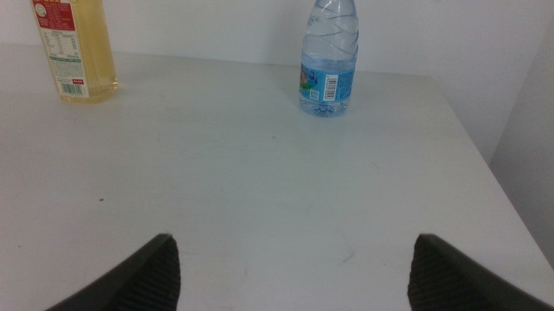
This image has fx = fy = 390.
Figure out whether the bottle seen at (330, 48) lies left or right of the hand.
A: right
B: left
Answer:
A
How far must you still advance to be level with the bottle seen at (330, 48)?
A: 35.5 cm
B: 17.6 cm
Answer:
A
